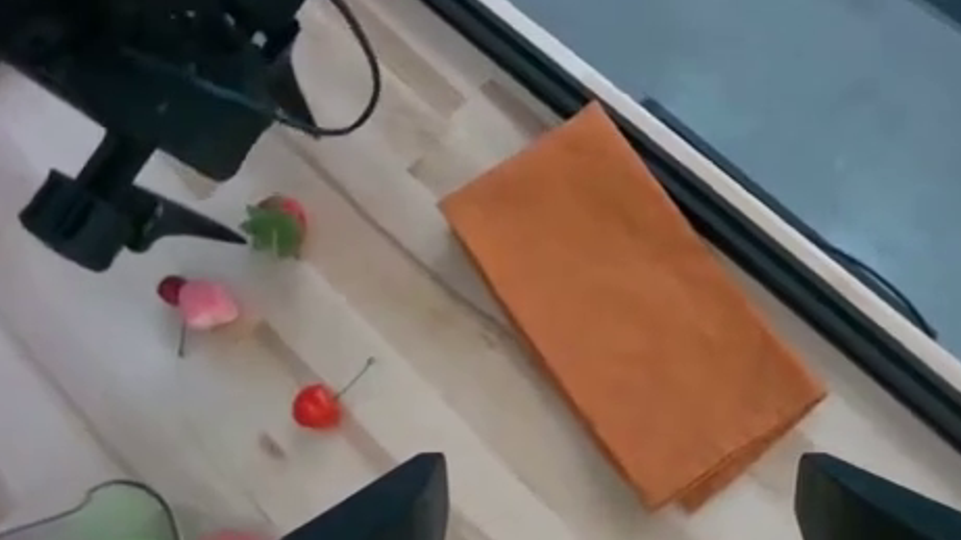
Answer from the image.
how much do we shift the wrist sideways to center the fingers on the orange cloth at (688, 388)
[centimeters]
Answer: Right by 5.1 centimeters
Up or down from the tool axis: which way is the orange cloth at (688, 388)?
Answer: Down
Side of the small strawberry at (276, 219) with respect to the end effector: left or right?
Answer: Left
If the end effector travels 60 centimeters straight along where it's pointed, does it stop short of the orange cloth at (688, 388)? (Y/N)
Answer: N
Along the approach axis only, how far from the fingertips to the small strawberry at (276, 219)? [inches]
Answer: 12.7 inches
